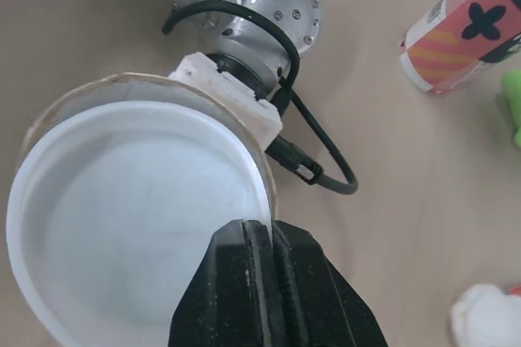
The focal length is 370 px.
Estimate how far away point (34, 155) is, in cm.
9.2
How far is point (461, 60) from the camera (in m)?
0.289
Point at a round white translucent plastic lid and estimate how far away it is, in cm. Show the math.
Pixel: (122, 195)
Edges: (51, 332), (200, 113)
Span in the image = √((200 - 51)² + (332 - 113)²) = 265 px
Actual span ≈ 7.0 cm
Distance = focal length × actual span / span in the image = 370 × 7.0 / 265 = 9.8 cm
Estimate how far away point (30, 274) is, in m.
0.096
